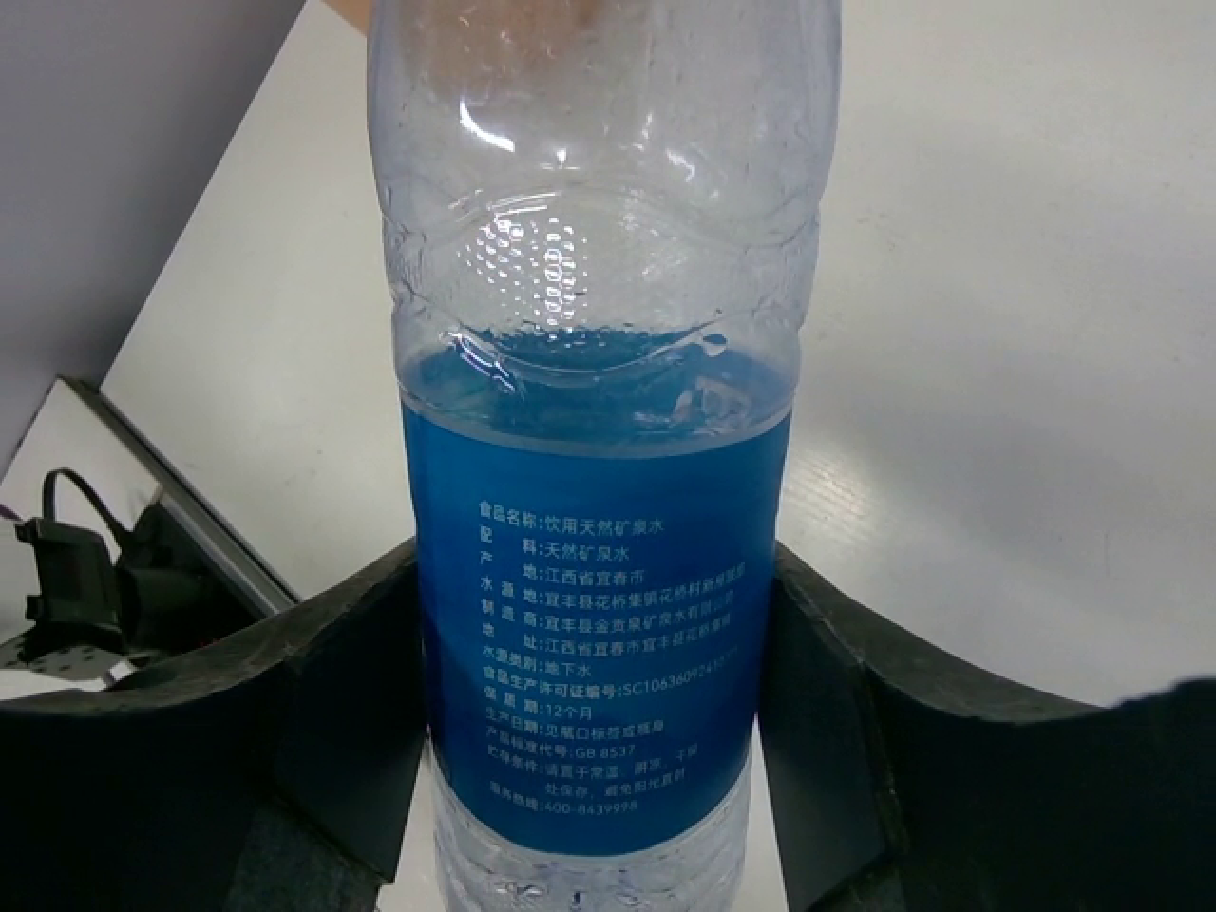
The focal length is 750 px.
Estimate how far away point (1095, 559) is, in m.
0.323
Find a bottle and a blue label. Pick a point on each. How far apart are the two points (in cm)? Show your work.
Bottle: at (601, 170), depth ≈ 10.1 cm
Blue label: at (597, 588), depth ≈ 9.6 cm
Difference across the image ≈ 5.6 cm
Depth difference = 10.1 - 9.6 = 0.5 cm
Straight-line distance = sqrt(difference across the image^2 + depth difference^2) = sqrt(5.6^2 + 0.5^2) = 5.6 cm
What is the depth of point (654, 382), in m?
0.096
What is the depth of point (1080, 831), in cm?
4.2
